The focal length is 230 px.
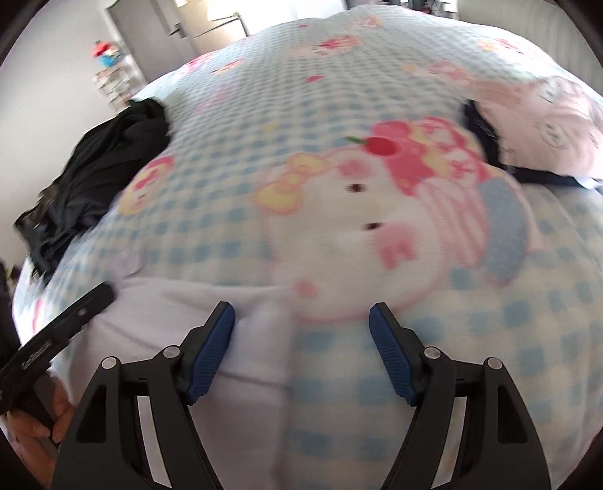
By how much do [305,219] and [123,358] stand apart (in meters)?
0.170

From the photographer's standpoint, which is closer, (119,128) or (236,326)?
(236,326)

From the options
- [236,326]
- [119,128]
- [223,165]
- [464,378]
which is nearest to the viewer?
[464,378]

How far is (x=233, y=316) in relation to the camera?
0.120 m

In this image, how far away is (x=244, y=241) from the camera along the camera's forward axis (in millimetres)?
156

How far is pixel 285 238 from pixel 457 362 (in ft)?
0.388

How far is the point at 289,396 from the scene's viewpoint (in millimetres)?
96

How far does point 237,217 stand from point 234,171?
65 mm

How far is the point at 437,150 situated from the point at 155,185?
30.9 centimetres

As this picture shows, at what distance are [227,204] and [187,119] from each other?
34.2cm

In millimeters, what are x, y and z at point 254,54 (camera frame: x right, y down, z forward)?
(-143, -584, 535)

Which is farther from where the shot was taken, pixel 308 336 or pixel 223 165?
pixel 223 165

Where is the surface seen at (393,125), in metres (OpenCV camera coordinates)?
(0.087, -0.114, 0.190)

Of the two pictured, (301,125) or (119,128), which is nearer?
(301,125)

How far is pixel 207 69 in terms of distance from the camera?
0.624m

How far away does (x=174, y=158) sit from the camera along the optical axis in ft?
0.920

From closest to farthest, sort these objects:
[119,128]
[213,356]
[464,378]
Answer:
[464,378] < [213,356] < [119,128]

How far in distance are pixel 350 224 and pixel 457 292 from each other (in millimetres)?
75

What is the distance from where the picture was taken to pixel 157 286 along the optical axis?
153 millimetres

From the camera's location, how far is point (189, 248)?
0.547 ft

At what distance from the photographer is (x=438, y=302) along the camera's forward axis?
101 millimetres

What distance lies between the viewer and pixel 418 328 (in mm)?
98

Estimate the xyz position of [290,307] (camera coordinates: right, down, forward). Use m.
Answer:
(-0.006, 0.033, 0.122)
